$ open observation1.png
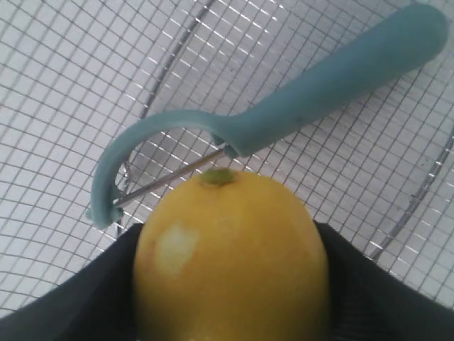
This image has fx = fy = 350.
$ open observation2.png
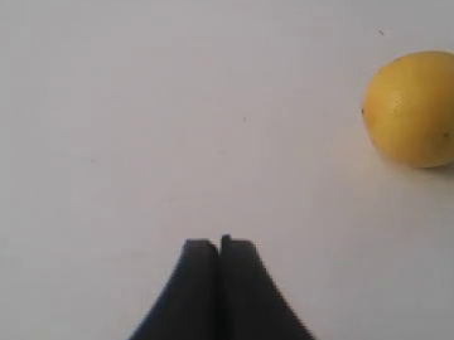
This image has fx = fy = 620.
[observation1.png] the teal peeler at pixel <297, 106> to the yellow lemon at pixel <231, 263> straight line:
0.09 meters
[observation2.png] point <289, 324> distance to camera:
0.09 meters
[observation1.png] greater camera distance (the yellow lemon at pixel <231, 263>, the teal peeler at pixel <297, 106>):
The teal peeler
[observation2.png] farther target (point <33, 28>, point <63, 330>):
Point <33, 28>
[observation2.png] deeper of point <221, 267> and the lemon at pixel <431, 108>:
The lemon at pixel <431, 108>
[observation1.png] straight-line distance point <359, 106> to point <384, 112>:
0.01 meters
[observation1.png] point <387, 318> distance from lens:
0.07 meters
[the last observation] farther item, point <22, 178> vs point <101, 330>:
Point <22, 178>
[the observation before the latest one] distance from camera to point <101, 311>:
0.07 meters
